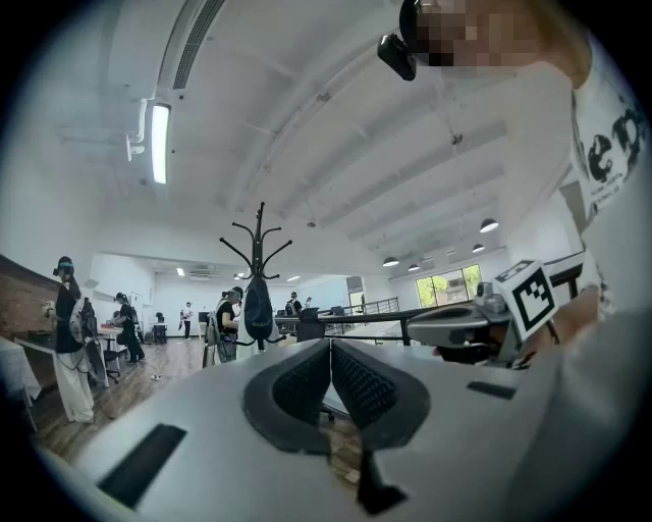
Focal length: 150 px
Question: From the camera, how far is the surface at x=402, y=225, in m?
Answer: approx. 4.331m

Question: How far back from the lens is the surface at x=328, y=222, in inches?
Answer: approx. 162.1in

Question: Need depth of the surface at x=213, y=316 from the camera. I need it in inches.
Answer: approx. 60.7in

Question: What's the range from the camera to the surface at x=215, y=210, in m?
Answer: approx. 2.811m

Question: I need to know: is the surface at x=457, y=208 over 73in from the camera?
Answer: yes

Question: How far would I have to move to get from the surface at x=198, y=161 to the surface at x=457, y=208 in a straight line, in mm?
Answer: approx. 5975mm

